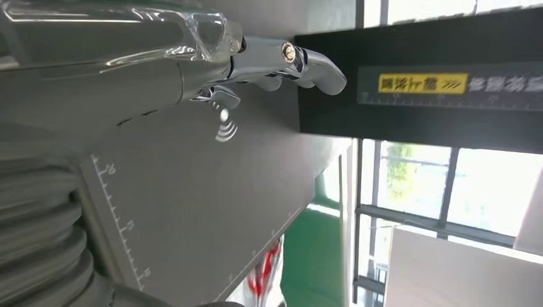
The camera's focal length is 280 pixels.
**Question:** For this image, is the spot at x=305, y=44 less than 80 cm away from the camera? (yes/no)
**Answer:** Yes

